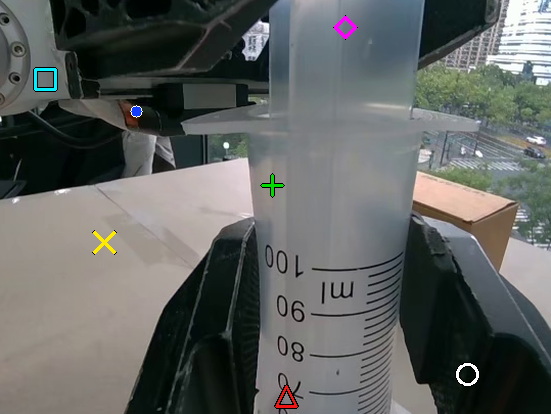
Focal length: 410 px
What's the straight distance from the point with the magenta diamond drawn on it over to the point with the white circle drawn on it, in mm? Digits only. 59
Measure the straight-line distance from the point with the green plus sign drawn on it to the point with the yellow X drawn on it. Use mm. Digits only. 419
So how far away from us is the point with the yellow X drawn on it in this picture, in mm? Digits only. 450
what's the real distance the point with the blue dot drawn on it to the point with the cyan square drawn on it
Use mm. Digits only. 77
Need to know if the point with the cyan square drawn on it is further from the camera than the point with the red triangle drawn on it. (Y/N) Y
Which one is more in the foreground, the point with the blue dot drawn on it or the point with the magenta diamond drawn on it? point with the magenta diamond drawn on it
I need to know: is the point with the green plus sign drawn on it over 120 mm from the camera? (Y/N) N
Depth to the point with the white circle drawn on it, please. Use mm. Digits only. 61
